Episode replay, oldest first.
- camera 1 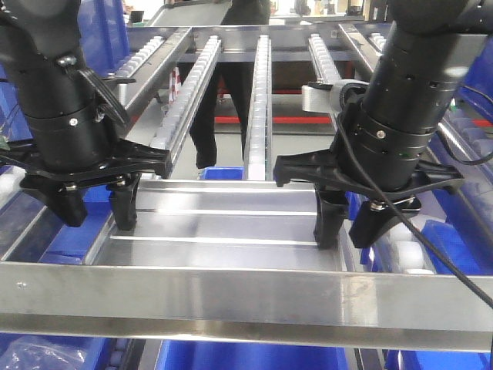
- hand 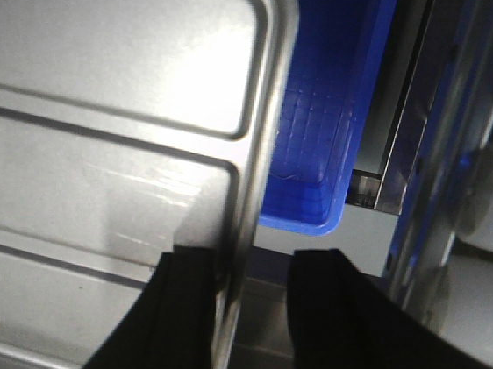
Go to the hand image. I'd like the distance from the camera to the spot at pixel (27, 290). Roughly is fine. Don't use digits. thirteen centimetres
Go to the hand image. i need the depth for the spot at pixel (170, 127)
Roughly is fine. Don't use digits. eleven centimetres
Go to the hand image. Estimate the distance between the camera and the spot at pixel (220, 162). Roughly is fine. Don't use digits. eleven centimetres
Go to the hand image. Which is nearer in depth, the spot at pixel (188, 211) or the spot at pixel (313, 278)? the spot at pixel (313, 278)
